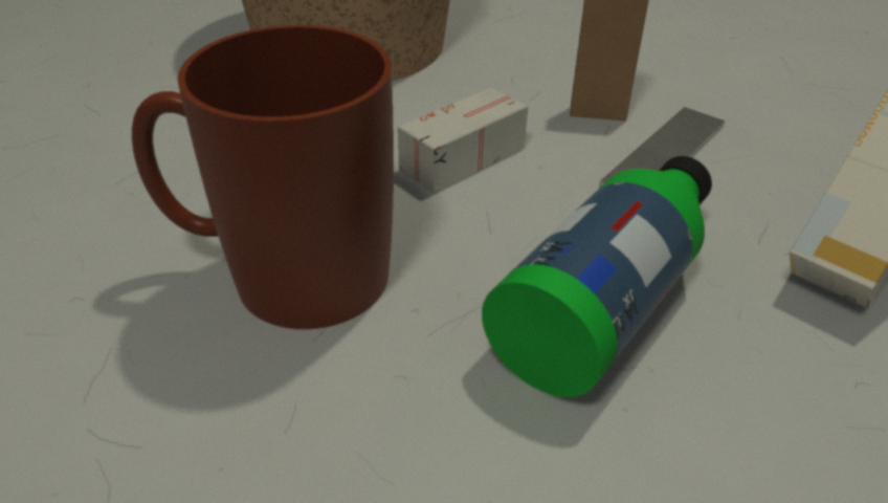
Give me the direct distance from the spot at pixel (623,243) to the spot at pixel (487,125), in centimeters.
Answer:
16
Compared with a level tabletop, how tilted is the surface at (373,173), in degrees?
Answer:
88
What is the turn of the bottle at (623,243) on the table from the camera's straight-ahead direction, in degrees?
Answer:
37
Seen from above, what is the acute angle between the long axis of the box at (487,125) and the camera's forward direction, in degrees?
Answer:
48
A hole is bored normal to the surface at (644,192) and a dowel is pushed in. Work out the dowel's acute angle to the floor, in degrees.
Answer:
87
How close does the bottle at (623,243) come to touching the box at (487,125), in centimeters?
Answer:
9
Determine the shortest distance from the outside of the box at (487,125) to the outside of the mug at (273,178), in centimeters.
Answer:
6
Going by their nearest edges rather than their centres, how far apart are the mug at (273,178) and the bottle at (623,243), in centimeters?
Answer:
6
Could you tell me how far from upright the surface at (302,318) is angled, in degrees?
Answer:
6
